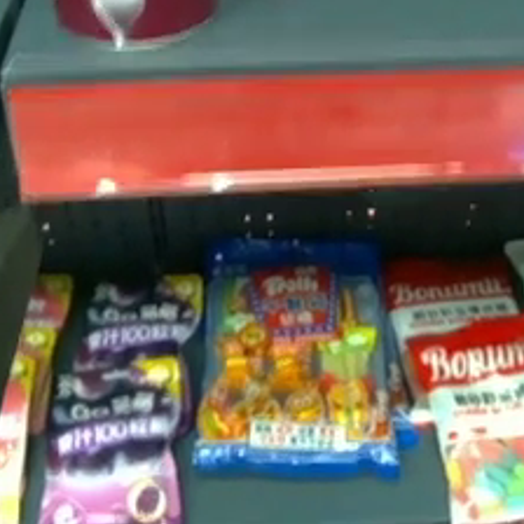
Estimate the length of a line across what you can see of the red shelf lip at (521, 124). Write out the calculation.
True span ≈ 3.8 cm
Edges: (519, 70), (523, 175)
Apparent span = √((523 − 519)² + (175 − 70)²) = 105 px
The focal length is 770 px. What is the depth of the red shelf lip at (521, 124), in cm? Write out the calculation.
Distance = focal length × true span ÷ apparent span = 770 × 3.8 ÷ 105 = 27.9 cm
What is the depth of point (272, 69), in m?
0.27
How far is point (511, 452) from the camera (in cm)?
59.5
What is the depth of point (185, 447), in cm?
61.5
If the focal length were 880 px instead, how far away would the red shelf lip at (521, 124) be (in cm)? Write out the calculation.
Distance = focal length × true span ÷ apparent span = 880 × 3.8 ÷ 105 = 31.8 cm
